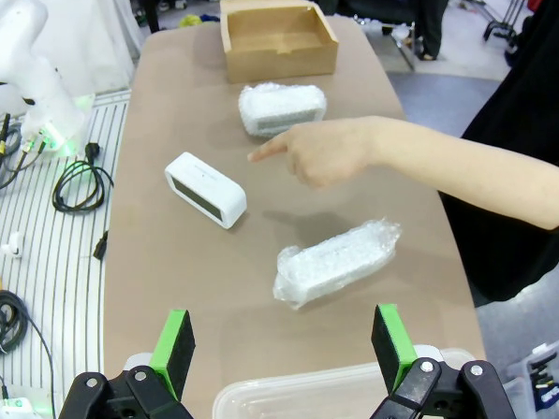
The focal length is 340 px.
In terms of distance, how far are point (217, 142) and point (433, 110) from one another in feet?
5.92

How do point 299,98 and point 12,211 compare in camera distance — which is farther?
point 12,211

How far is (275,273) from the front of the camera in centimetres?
51.5

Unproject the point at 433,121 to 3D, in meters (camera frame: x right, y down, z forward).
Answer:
(0.959, -0.555, 1.934)

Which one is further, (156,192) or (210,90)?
(210,90)

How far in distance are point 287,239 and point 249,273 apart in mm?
82

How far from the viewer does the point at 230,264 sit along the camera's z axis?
521 mm

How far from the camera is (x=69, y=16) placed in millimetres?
1340

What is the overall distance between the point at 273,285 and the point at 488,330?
4.549 feet

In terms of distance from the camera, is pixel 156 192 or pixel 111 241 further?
pixel 156 192

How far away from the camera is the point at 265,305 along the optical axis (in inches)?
19.32

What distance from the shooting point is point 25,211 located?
70.7 cm

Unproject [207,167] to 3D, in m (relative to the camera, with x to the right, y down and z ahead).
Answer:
(-0.112, -0.065, 0.521)

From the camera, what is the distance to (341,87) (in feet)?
2.36

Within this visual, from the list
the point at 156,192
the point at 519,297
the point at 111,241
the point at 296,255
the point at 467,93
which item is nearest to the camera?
the point at 296,255

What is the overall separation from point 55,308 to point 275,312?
490 mm

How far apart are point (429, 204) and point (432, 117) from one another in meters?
1.64

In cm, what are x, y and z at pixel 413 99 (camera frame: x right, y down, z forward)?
(86.1, -71.2, 201.4)

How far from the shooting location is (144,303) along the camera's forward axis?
1.594 ft

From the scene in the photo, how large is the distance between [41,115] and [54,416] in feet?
2.33

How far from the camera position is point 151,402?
0.09m

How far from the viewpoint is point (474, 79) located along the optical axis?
221.6cm

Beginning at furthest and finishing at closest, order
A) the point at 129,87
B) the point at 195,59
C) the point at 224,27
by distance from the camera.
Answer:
1. the point at 129,87
2. the point at 195,59
3. the point at 224,27
